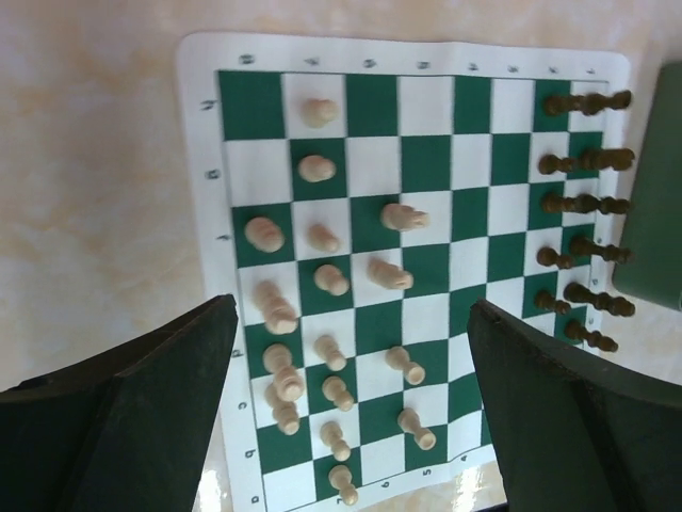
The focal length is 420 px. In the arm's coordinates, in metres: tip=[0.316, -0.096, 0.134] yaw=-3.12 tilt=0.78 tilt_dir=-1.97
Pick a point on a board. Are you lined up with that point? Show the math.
Board: at (441, 132)
Spot straight below the gripper: (279, 258)
Error right in the image ~ 0.112 m
Error up in the image ~ 0.079 m
Image right, in the arm's axes = (cos(yaw), sin(yaw)) = (cos(-3.12), sin(-3.12)) = (-1.000, -0.022)
Image up, in the arm's axes = (-sin(yaw), cos(yaw)) = (0.022, -1.000)
Move = error right * image right + error up * image up = 0.112 * (-1.000, -0.022) + 0.079 * (0.022, -1.000) = (-0.110, -0.081) m
Target = tip + move = (0.316, -0.096) + (-0.110, -0.081) = (0.206, -0.177) m
Distance to move = sqrt((-0.110)**2 + (-0.081)**2) = 0.137 m
Lined up (within 0.02 m)? 0.137 >= 0.02, so no
